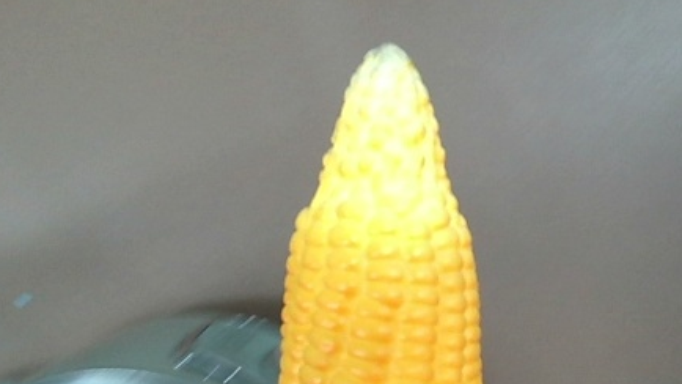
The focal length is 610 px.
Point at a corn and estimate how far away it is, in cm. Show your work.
Pixel: (382, 361)
Edge pixels: (283, 342), (478, 342)
Apparent span = 478 - 283 = 195 px
Real span ≈ 3.9 cm
Depth = focal length * real span / apparent span = 610 * 3.9 / 195 = 12.2 cm
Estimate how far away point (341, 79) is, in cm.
38.8
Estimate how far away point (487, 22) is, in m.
0.379
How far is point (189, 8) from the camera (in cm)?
38.5
